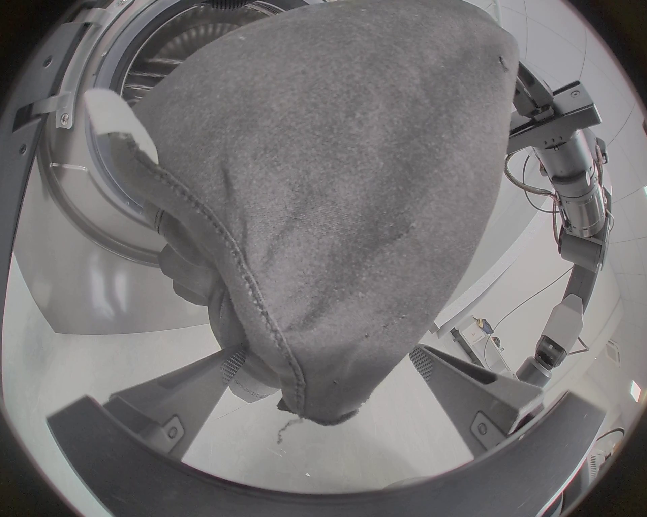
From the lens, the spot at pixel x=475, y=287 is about 131.0 cm away.
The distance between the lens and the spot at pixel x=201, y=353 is 32.6 cm.
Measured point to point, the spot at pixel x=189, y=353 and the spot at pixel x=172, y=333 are 6.0 cm apart.
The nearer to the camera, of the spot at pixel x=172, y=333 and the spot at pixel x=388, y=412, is the spot at pixel x=172, y=333.
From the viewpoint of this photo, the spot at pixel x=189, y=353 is 30.6 cm away.
